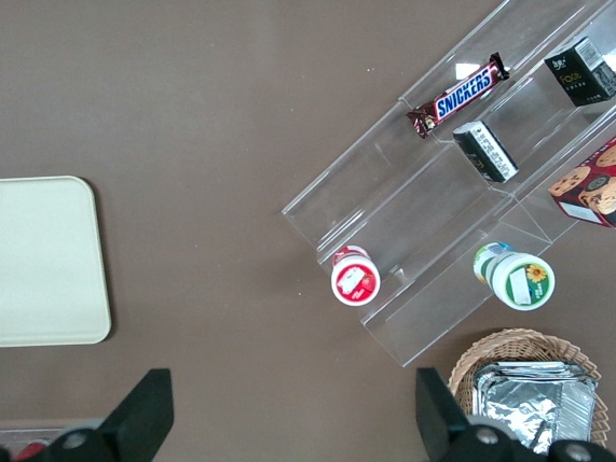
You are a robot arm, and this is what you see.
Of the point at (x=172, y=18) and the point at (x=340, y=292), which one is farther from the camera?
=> the point at (x=172, y=18)
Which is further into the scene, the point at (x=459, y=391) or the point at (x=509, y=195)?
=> the point at (x=459, y=391)
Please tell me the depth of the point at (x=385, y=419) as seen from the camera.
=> 66.2 centimetres
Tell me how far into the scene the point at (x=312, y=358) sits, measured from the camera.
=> 64.9 centimetres
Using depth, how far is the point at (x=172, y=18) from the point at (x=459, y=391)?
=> 67.1 centimetres
